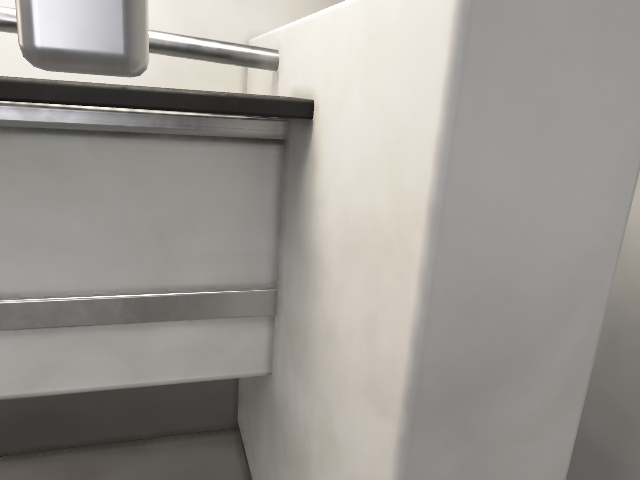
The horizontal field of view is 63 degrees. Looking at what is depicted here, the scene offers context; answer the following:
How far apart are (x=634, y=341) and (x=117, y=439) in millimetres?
2254

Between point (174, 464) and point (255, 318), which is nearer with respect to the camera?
point (255, 318)

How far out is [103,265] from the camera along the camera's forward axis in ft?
5.242

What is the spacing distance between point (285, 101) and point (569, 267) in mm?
777

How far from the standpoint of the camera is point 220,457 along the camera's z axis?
97.85 inches

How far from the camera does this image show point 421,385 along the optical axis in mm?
876

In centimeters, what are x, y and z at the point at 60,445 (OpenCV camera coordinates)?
(-121.4, 96.1, 244.6)

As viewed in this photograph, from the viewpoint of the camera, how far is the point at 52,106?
1.414 m

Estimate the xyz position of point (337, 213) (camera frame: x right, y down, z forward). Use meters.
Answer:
(0.040, -0.060, 1.187)

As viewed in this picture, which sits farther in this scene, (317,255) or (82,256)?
(82,256)

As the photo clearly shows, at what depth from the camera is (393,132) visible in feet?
2.971

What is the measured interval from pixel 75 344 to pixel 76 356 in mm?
42

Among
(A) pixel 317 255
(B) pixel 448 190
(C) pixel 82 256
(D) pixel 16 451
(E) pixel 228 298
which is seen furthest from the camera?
(D) pixel 16 451

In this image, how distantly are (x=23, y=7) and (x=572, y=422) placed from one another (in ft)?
3.546

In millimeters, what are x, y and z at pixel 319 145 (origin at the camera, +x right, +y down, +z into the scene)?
(-1, -236, 1309)

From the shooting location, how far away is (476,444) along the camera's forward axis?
0.953m

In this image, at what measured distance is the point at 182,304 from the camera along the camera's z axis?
168.6 centimetres

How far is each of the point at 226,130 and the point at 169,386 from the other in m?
1.481

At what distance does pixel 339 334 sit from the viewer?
3.885ft

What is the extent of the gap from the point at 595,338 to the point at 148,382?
1368mm

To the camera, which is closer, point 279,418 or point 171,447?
point 279,418

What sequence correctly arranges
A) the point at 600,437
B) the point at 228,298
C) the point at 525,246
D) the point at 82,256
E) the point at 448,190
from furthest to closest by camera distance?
the point at 600,437 > the point at 228,298 > the point at 82,256 > the point at 525,246 > the point at 448,190

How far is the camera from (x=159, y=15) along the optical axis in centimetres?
211.9
